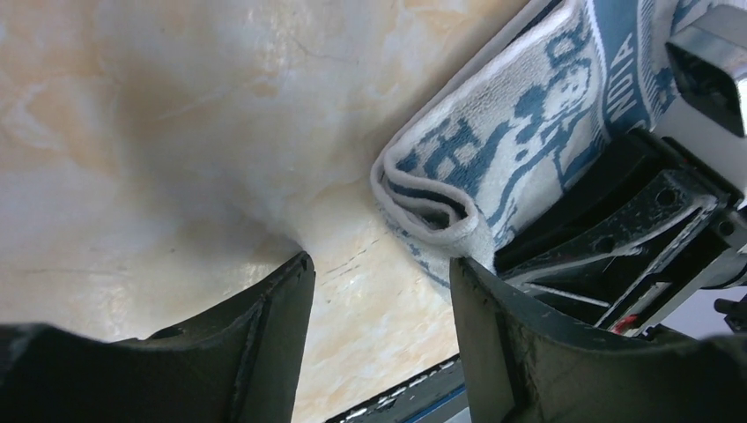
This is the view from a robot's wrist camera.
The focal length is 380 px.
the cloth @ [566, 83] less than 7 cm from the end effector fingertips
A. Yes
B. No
B
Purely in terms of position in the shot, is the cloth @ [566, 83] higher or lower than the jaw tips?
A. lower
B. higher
B
